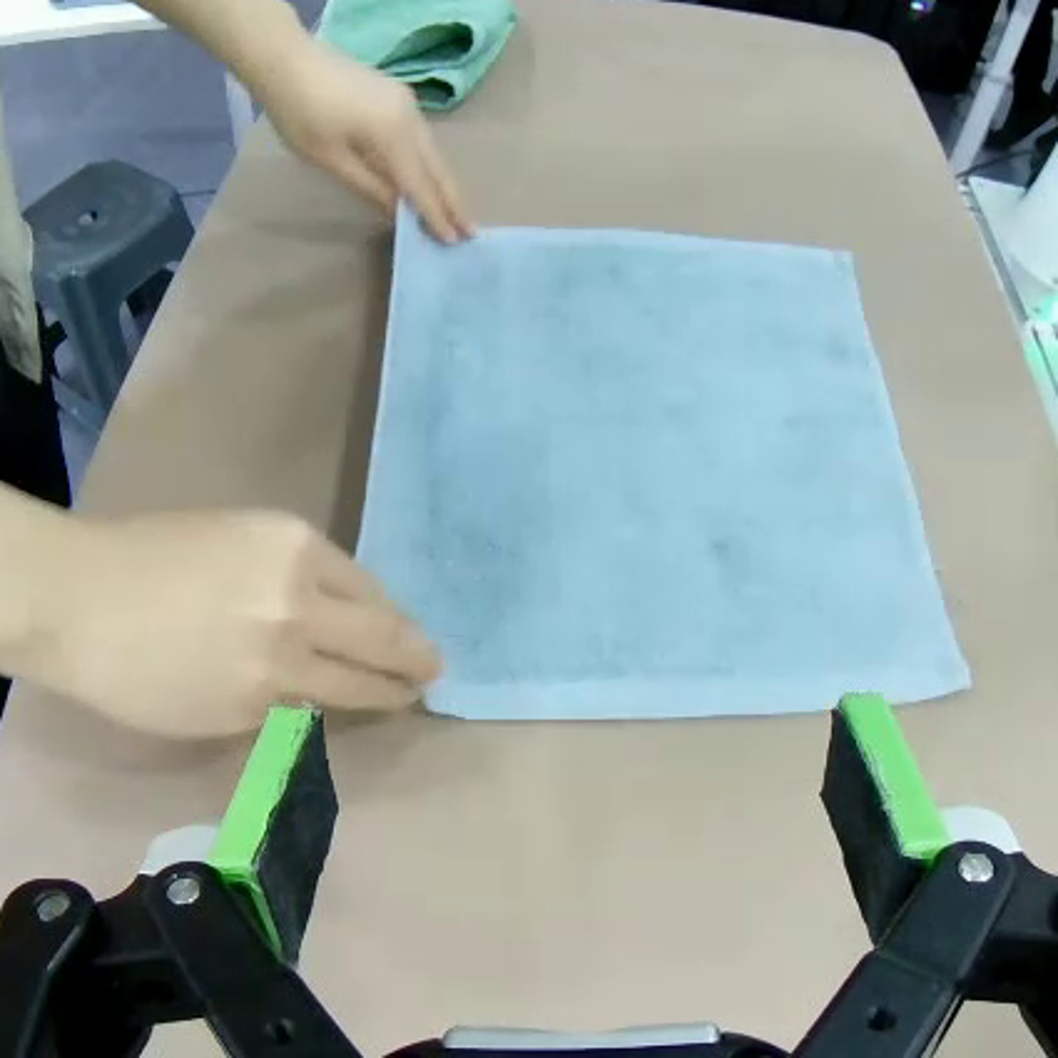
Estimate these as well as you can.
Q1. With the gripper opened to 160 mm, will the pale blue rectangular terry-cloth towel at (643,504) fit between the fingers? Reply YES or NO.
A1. NO

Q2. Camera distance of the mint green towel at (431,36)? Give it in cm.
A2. Roughly 69.9 cm from the viewpoint.

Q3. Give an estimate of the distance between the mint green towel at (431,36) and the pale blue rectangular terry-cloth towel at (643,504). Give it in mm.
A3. I'd say 475 mm.

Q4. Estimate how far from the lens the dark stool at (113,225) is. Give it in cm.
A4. Estimated at 127.1 cm.

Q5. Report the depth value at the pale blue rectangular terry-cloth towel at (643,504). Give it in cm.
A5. Somewhere near 48.3 cm.

